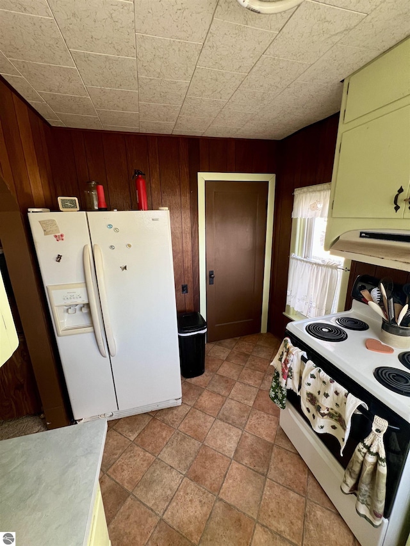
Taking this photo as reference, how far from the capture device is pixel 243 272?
3.00m

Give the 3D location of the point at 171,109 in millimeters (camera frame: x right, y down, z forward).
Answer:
(-279, -1356, 1846)

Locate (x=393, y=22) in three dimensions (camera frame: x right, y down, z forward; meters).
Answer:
(0.86, -1.14, 1.01)

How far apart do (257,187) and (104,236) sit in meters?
1.99

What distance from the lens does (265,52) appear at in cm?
120

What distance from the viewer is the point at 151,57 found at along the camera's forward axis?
1238 millimetres

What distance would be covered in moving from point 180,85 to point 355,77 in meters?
1.10

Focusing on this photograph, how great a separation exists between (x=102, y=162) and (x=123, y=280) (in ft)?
4.59

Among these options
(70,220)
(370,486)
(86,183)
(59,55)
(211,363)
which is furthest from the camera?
(211,363)

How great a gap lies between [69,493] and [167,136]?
2.78 meters

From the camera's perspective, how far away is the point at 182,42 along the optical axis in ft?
3.72

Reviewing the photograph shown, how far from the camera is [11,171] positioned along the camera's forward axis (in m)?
1.52

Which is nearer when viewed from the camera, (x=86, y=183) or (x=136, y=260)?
(x=136, y=260)

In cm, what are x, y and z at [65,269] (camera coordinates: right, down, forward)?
(-102, -2, 163)

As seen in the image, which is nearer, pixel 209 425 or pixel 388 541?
pixel 388 541

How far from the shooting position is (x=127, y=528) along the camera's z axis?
1290 millimetres

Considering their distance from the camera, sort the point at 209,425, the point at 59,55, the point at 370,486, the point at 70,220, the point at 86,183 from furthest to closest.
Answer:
the point at 86,183
the point at 209,425
the point at 70,220
the point at 59,55
the point at 370,486

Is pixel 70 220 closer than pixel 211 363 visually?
Yes

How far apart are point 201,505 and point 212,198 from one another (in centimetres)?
269

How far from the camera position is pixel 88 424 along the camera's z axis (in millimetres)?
977

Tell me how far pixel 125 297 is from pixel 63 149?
1.68 metres

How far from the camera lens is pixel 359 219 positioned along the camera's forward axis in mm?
1398

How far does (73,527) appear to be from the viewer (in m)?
0.64
